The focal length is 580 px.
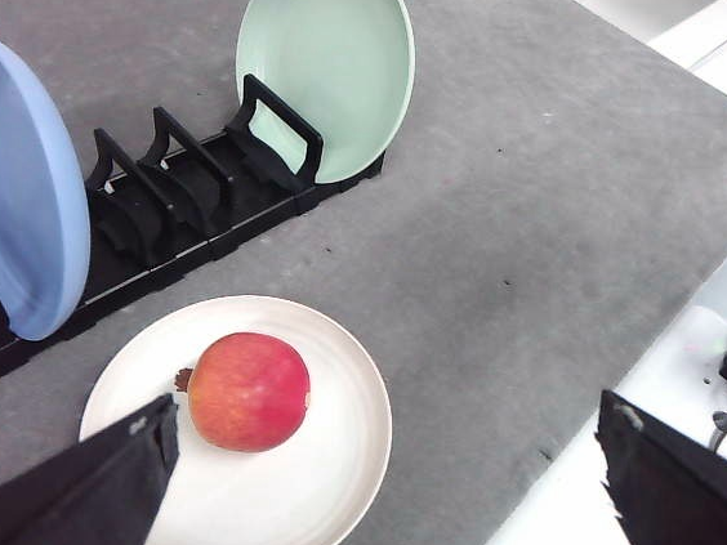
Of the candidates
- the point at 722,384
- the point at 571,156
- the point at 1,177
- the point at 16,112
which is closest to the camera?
the point at 16,112

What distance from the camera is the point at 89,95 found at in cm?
60.7

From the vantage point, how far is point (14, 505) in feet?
0.274

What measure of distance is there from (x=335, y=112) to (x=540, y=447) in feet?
1.127

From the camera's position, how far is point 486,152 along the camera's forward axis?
0.652 meters

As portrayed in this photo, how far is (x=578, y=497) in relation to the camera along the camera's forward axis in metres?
0.431

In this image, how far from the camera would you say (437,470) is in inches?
16.89

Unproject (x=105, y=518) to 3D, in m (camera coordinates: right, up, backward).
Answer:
(-0.041, -0.039, -0.095)

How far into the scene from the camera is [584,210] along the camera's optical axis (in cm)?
61.9

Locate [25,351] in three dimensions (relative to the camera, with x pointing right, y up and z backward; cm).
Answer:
(-23.9, -5.6, -42.9)

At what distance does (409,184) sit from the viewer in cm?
60.4

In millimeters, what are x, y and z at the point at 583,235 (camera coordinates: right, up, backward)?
(227, 39, -597)

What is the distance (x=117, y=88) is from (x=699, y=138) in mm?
691

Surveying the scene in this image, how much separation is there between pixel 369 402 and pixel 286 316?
0.095 m

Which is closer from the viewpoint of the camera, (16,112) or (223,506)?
(16,112)

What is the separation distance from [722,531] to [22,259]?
47.0cm

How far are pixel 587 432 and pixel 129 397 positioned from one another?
34.7cm

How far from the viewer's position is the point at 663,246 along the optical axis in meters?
0.603

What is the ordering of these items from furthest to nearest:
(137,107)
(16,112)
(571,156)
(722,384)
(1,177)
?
(571,156), (137,107), (722,384), (1,177), (16,112)

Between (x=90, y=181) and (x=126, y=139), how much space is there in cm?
8.8

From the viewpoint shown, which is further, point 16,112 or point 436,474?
point 436,474

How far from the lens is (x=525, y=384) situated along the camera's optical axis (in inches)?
18.97

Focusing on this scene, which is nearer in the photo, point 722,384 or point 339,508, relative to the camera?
point 339,508
